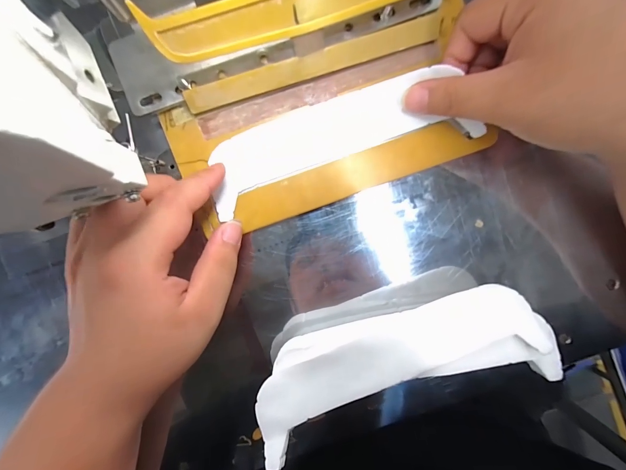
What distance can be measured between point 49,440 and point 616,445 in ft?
3.219

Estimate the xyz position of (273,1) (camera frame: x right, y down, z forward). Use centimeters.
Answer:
(-2.3, -13.5, 17.2)

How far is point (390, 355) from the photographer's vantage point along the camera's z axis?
191 millimetres

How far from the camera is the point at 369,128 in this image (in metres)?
0.214

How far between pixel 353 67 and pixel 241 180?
0.371 ft

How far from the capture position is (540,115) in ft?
0.521

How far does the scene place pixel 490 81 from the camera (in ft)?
0.547

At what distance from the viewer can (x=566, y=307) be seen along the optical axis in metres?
0.240

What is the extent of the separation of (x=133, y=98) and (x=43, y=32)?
128 millimetres

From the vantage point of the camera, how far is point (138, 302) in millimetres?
154

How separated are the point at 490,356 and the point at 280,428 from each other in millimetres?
150

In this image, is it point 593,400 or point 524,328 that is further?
point 593,400

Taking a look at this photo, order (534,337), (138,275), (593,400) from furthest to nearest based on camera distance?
(593,400), (534,337), (138,275)

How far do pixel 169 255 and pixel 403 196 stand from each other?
0.164 meters

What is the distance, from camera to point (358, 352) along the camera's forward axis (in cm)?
19.1

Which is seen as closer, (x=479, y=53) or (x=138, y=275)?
(x=138, y=275)

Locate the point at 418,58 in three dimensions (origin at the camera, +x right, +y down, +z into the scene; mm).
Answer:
(75, -126, 211)

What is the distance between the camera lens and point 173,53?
17.6 centimetres

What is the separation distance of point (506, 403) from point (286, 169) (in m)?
0.389

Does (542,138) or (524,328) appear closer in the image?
(542,138)

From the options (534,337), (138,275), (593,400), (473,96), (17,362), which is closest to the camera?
(138,275)

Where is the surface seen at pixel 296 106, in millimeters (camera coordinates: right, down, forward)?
(-12, -91, 212)

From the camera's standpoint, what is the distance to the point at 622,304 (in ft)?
0.791
